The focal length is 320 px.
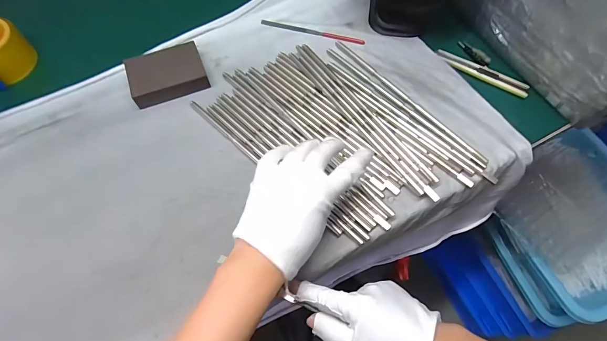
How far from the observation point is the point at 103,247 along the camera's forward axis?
1.152 ft

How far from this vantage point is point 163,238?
35.4 cm

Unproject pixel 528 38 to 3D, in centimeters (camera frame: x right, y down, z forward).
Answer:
(27.6, -16.2, 39.8)

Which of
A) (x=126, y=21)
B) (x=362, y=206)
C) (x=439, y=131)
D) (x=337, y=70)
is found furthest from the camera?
(x=126, y=21)

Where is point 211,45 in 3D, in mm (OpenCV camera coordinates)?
(-131, -178, 463)

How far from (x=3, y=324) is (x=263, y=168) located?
0.997ft

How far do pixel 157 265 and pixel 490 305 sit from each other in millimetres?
810

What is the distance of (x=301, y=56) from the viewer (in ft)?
1.475

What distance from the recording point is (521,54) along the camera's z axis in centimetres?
41.6

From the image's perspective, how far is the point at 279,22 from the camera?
492 mm

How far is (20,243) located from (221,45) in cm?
34.1

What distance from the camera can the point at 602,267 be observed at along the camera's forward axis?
641 millimetres

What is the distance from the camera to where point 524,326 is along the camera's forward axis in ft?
2.312

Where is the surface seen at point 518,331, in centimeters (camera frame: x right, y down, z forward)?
(48.7, 36.6, 73.5)

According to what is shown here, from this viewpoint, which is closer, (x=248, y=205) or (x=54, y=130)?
(x=248, y=205)

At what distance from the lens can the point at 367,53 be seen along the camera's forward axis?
0.455 metres

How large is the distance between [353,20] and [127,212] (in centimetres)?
40.5

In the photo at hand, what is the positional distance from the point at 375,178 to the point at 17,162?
422mm

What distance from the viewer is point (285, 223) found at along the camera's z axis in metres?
0.273

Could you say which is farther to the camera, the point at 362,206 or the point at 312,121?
the point at 312,121

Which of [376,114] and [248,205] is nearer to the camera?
[248,205]

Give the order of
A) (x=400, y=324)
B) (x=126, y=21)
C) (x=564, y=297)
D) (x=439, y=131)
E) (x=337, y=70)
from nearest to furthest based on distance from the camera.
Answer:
(x=400, y=324), (x=439, y=131), (x=337, y=70), (x=564, y=297), (x=126, y=21)

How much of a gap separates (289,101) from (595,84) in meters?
0.341
